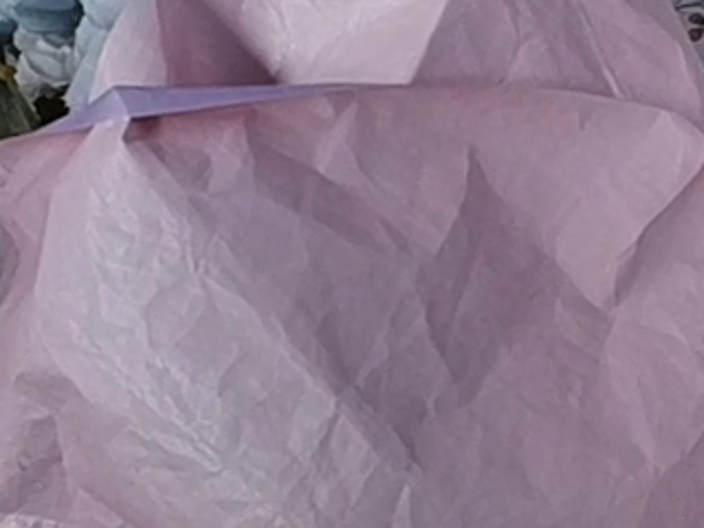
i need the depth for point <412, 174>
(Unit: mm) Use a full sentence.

The depth of point <412, 174> is 124 millimetres.

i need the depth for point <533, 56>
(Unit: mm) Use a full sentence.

The depth of point <533, 56> is 133 millimetres.

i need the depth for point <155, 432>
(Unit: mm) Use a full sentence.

The depth of point <155, 432> is 111 millimetres.

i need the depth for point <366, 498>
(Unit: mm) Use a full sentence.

The depth of point <366, 498> is 101 millimetres.

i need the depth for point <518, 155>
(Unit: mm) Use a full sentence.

The depth of point <518, 155> is 128 millimetres.

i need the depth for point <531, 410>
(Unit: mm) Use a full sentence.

The depth of point <531, 410> is 110 millimetres.

